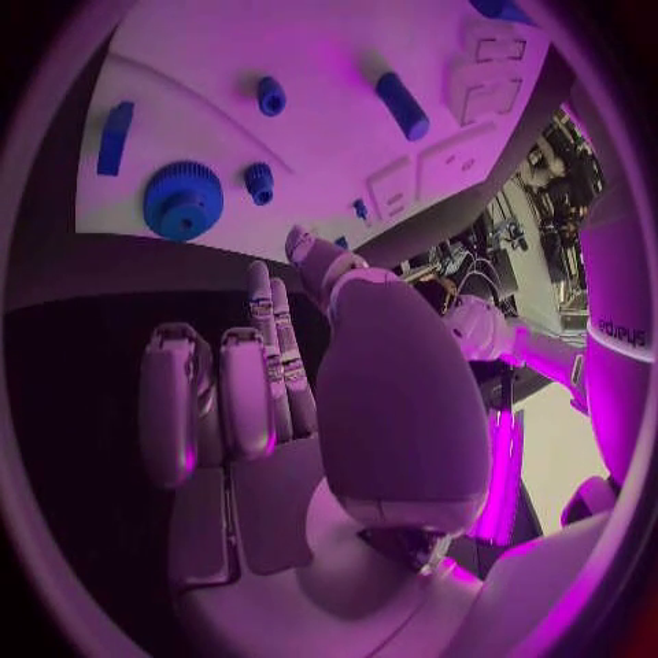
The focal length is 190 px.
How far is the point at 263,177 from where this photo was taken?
0.387ft

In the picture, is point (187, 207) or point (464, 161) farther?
point (464, 161)

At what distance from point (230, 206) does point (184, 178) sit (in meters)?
0.06

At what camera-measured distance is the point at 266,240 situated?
220mm

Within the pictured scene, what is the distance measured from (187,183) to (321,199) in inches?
5.47

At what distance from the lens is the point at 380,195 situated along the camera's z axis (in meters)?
0.21

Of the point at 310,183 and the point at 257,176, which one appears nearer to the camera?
the point at 257,176

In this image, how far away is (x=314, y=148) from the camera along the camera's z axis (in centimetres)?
11.9

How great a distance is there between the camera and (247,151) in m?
0.10

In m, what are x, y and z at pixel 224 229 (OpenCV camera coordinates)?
(-0.103, -0.082, 0.167)

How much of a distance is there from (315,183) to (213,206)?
0.10 m

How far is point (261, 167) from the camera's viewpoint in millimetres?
117

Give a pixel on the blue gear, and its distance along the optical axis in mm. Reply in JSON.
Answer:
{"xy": [183, 202], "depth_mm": 94}

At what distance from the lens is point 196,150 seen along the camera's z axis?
0.08 m

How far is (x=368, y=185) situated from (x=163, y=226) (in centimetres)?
20.7

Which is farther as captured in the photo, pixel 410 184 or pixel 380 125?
pixel 410 184

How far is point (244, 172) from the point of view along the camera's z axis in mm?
119

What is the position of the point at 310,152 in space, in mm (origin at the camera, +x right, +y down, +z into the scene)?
(-10, -111, 122)
